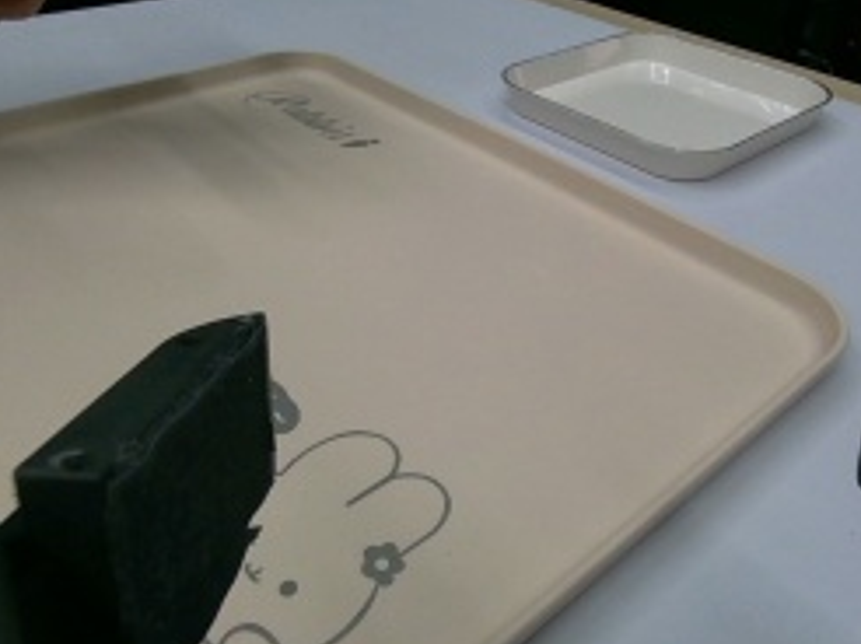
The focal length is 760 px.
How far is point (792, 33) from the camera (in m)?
1.70
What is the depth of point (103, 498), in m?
0.06
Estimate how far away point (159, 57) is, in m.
0.50
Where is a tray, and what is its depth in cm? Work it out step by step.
Pixel: (680, 106)
Opposite edges: (522, 63), (777, 139)
Apparent span = √((777 − 522)² + (139 − 63)²) = 266 px
Physical span ≈ 15.6 cm
Depth = focal length × physical span / apparent span = 760 × 15.6 / 266 = 44.6 cm
